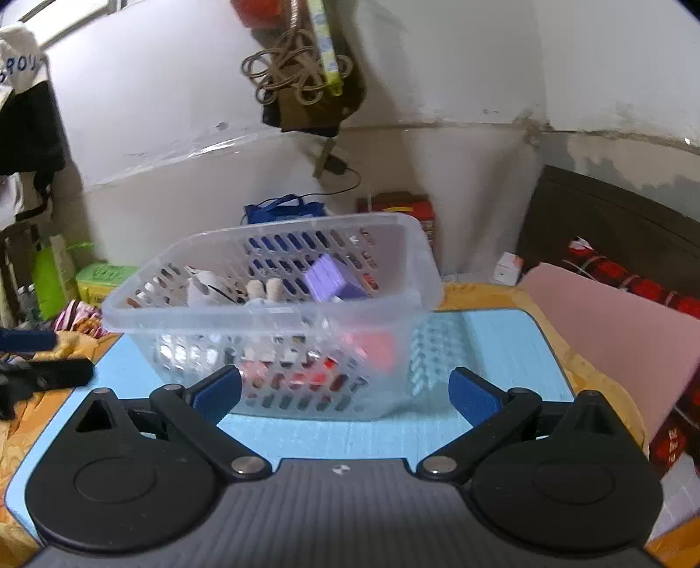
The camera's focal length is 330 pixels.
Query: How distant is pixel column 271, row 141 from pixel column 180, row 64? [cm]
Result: 45.3 cm
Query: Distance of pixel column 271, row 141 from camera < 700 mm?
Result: Nope
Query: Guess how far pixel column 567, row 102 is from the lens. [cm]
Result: 83.7 cm
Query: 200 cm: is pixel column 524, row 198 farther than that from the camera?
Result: Nope
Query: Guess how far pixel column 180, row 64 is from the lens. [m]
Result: 0.787 m
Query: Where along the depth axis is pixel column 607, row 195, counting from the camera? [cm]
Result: 73.1 cm
